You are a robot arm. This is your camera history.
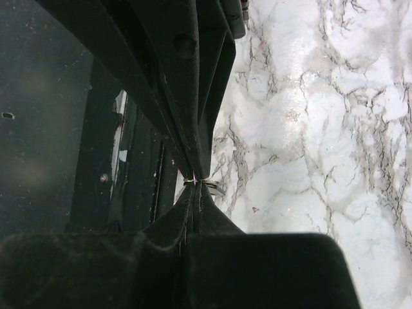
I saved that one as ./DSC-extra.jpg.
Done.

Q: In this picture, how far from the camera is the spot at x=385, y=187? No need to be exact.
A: Along the camera's viewing axis, the spot at x=385, y=187 is 30cm out.
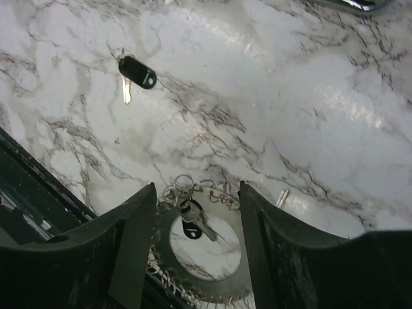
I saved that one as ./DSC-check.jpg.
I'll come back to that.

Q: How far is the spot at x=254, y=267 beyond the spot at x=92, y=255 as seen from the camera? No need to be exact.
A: The spot at x=254, y=267 is more remote from the camera than the spot at x=92, y=255 by 4cm.
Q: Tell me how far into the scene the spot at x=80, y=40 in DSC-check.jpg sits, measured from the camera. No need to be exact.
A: The spot at x=80, y=40 in DSC-check.jpg is at a depth of 29cm.
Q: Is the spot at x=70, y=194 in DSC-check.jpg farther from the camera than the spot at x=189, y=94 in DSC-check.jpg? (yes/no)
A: yes
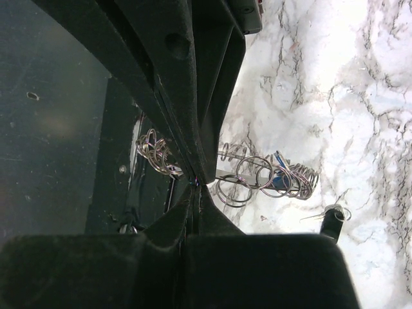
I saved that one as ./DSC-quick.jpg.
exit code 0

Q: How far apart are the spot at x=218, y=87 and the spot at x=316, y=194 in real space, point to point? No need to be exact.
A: The actual distance between the spot at x=218, y=87 and the spot at x=316, y=194 is close to 24cm.
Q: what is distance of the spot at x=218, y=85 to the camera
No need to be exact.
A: The camera depth at the spot at x=218, y=85 is 14cm.
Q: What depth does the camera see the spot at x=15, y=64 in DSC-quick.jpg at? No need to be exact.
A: From the look of it, the spot at x=15, y=64 in DSC-quick.jpg is 41cm from the camera.
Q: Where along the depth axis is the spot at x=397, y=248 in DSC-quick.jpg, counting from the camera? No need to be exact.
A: Measured from the camera, the spot at x=397, y=248 in DSC-quick.jpg is 30cm away.
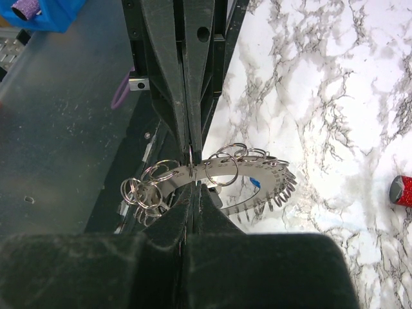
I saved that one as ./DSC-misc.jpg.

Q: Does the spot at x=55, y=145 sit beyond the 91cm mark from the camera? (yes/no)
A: no
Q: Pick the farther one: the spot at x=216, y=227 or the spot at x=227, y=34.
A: Of the spot at x=216, y=227 and the spot at x=227, y=34, the one sitting further away is the spot at x=227, y=34.
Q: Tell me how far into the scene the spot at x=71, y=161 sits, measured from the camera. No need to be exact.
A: Relative to the camera, the spot at x=71, y=161 sits at a depth of 47cm.
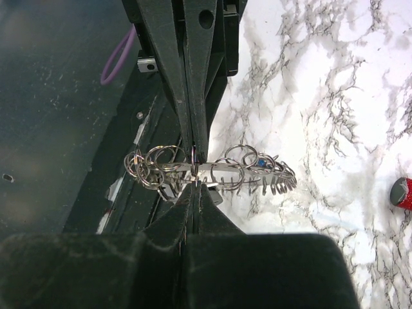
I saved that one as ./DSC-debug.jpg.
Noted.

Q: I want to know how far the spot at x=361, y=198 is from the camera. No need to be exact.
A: The range from the camera to the spot at x=361, y=198 is 34cm.
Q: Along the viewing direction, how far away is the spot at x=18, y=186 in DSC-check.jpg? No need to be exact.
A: From the lens, the spot at x=18, y=186 in DSC-check.jpg is about 38cm away.
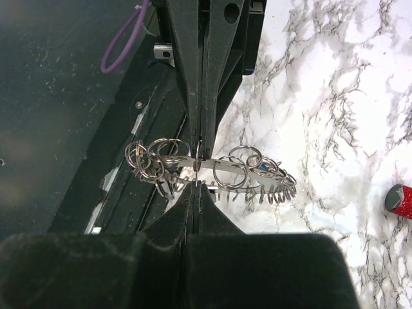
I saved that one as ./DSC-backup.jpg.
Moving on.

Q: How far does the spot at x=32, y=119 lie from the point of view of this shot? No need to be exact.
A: The z-distance from the camera to the spot at x=32, y=119 is 42cm.
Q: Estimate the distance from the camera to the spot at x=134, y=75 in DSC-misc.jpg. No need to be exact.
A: The camera depth at the spot at x=134, y=75 in DSC-misc.jpg is 21cm.
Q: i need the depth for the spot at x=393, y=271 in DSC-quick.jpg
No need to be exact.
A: The spot at x=393, y=271 in DSC-quick.jpg has a depth from the camera of 30cm.
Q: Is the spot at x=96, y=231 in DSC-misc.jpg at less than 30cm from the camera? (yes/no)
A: no
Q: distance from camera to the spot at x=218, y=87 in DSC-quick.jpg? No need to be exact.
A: The image puts the spot at x=218, y=87 in DSC-quick.jpg at a depth of 14cm.
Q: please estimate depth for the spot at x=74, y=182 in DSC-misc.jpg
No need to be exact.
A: Seen from the camera, the spot at x=74, y=182 in DSC-misc.jpg lies at a depth of 45cm.
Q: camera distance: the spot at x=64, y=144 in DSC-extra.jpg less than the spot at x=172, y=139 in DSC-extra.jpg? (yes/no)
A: no
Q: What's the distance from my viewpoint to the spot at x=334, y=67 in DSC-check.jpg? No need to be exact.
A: The estimated depth of the spot at x=334, y=67 in DSC-check.jpg from the camera is 21cm.
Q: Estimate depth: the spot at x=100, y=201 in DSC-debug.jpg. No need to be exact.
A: The distance from the camera to the spot at x=100, y=201 in DSC-debug.jpg is 39cm.
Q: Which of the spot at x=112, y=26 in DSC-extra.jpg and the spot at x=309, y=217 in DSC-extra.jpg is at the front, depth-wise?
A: Of the spot at x=112, y=26 in DSC-extra.jpg and the spot at x=309, y=217 in DSC-extra.jpg, the camera is closer to the spot at x=112, y=26 in DSC-extra.jpg.
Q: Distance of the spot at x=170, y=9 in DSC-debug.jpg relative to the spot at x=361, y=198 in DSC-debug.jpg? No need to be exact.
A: The distance from the spot at x=361, y=198 in DSC-debug.jpg to the spot at x=170, y=9 in DSC-debug.jpg is 34cm.
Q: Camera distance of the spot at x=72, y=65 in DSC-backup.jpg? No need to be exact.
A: The distance between the lens and the spot at x=72, y=65 in DSC-backup.jpg is 45cm.
